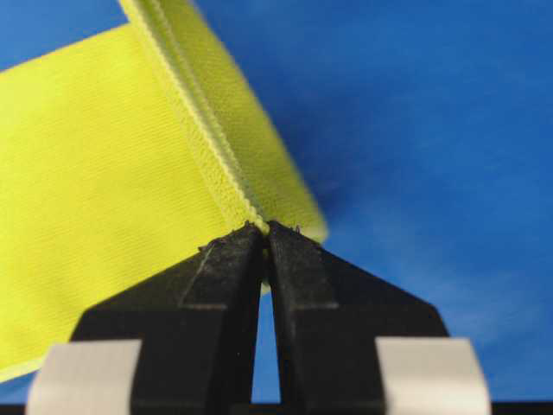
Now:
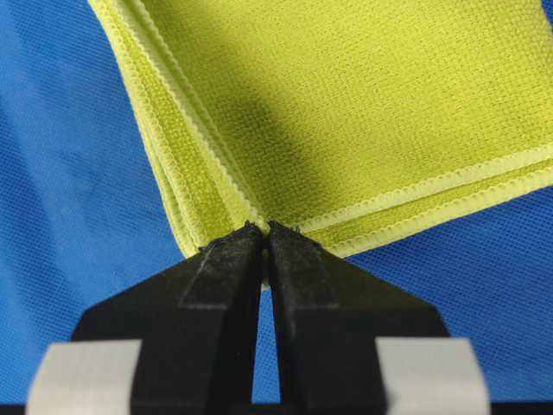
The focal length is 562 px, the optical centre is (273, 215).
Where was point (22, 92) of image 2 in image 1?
out of view
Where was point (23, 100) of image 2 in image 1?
out of view
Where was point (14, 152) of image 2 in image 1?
out of view
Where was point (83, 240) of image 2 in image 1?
out of view
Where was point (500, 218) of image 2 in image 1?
hidden
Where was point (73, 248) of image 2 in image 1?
out of view
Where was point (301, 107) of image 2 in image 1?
out of view
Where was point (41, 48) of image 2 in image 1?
out of view
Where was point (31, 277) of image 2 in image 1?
out of view
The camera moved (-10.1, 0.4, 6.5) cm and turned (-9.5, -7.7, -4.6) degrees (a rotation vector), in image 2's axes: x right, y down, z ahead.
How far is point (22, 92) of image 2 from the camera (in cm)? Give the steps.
Match in image 1: out of view, so can't triangulate
Depth by eye: about 21.1 cm
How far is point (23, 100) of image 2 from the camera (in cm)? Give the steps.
Match in image 1: out of view, so can't triangulate
Depth by eye: about 21.1 cm
